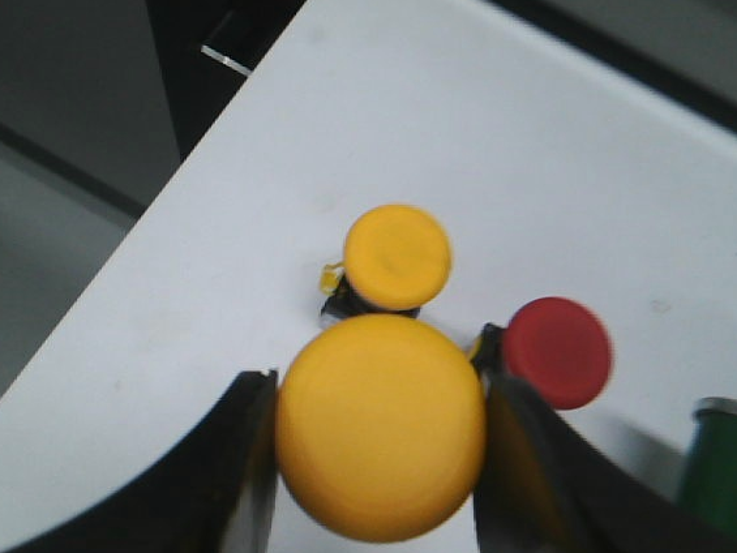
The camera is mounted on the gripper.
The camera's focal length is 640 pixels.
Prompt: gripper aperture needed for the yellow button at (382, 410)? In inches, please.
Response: The yellow button at (382, 410): about 1.5 inches.

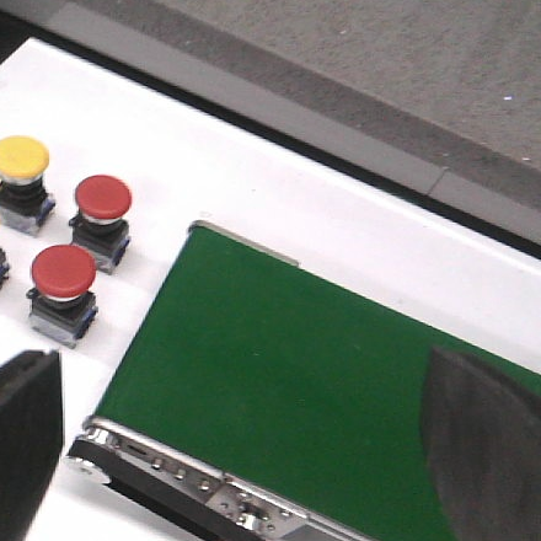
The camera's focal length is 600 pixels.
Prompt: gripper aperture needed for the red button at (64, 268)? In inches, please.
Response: The red button at (64, 268): about 1.4 inches.

